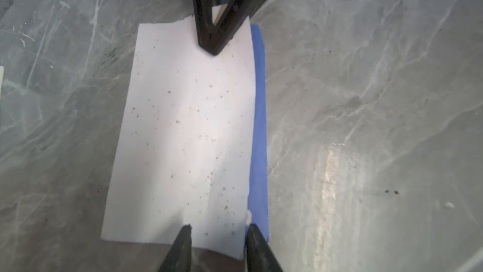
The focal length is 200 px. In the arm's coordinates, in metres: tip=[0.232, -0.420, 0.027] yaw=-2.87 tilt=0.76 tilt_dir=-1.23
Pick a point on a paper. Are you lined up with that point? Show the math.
Paper: at (180, 174)
Where the gripper would land if it went straight down: (221, 230)
Error right in the image ≈ -0.024 m
Error up in the image ≈ 0.027 m
Image right, in the arm's axes = (cos(yaw), sin(yaw)) = (cos(-2.87), sin(-2.87)) = (-0.963, -0.268)
Image up, in the arm's axes = (-sin(yaw), cos(yaw)) = (0.268, -0.963)
Move = error right × image right + error up × image up = -0.024 × (-0.963, -0.268) + 0.027 × (0.268, -0.963) = (0.030, -0.020) m
New position = tip + move = (0.232, -0.420) + (0.030, -0.020) = (0.262, -0.440) m
Distance to move = √(0.030² + (-0.020)²) = 0.036 m
Lined up (within 0.02 m)? 0.036 ≥ 0.02, so no
